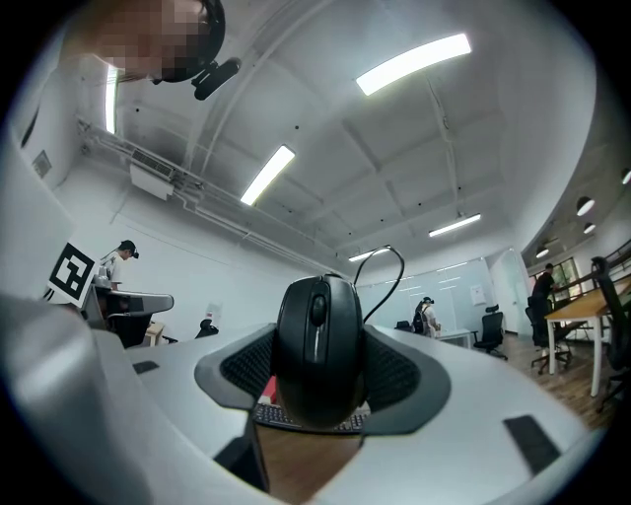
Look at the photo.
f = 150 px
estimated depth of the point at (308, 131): 190.0 cm
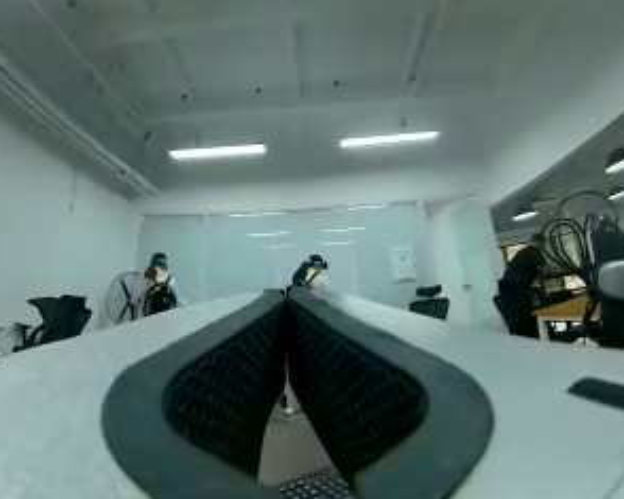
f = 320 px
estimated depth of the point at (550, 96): 301.0 cm
